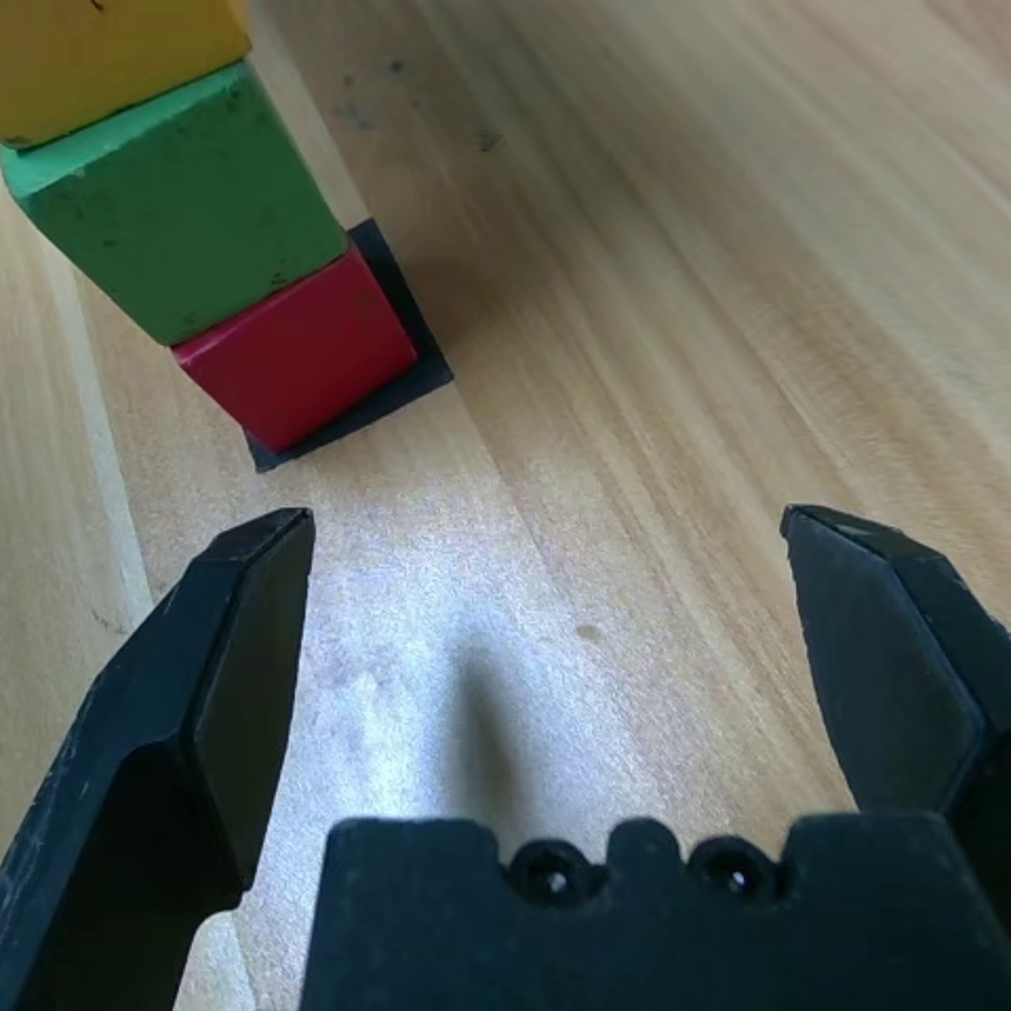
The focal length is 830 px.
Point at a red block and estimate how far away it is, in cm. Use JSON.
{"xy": [302, 357], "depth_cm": 16.7}
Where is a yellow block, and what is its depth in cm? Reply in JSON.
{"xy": [87, 53], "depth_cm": 11.3}
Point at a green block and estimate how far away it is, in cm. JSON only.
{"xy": [182, 209], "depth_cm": 13.0}
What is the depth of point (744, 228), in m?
0.182
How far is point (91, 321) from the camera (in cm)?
22.0
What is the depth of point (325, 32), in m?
0.243
